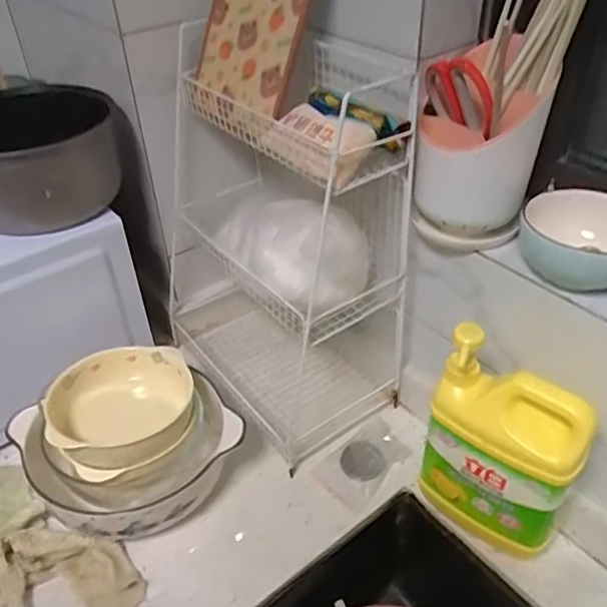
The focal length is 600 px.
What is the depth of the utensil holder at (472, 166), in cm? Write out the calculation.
Endpoints: (558, 76), (422, 233)
Actual span ≈ 20.9 cm
Span in the image = √((558 - 422)² + (233 - 76)²) = 208 px
Distance = focal length · actual span / span in the image = 600 · 20.9 / 208 = 60.3 cm
